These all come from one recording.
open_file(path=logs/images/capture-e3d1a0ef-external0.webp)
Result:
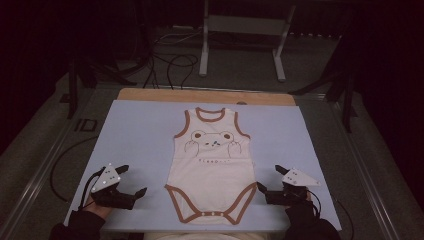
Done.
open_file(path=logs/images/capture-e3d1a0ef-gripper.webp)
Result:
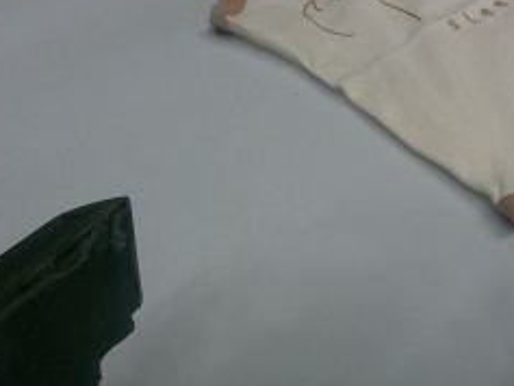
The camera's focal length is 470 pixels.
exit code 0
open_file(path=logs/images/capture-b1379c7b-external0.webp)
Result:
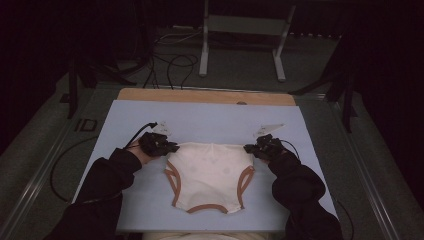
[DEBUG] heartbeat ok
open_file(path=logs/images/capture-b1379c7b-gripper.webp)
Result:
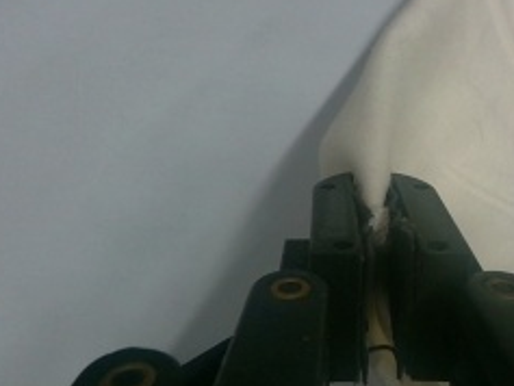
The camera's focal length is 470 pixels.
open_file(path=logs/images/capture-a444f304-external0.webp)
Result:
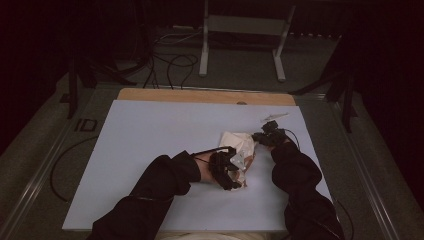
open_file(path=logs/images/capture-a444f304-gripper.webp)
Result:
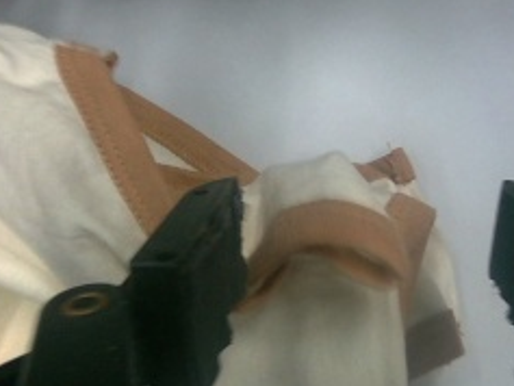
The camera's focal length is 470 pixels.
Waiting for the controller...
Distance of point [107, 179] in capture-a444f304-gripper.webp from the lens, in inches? 6.1
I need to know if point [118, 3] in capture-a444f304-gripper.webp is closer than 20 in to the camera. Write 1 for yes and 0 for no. 1
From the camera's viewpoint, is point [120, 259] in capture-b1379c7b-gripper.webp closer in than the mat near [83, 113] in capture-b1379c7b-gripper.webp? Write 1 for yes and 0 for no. 1
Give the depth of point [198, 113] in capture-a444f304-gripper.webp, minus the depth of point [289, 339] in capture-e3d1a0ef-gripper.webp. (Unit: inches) 1.3
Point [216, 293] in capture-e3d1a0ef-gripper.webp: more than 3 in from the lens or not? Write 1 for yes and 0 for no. 1
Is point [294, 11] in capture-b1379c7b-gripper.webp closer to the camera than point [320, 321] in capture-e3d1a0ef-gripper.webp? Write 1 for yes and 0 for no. 0
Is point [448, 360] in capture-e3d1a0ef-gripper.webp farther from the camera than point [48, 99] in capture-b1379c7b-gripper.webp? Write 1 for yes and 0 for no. 0
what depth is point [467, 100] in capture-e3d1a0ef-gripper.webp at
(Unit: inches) 8.2
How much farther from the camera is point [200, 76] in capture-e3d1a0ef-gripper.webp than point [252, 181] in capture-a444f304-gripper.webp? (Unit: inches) 3.4
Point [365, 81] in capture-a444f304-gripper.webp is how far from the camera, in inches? 6.6
